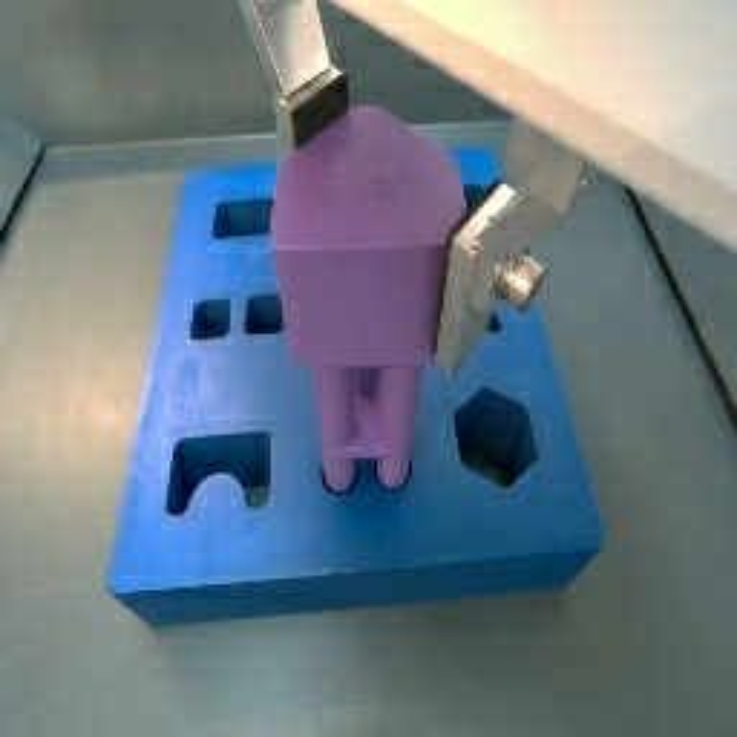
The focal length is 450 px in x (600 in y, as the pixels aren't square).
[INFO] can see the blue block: yes
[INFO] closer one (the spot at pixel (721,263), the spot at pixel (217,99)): the spot at pixel (721,263)
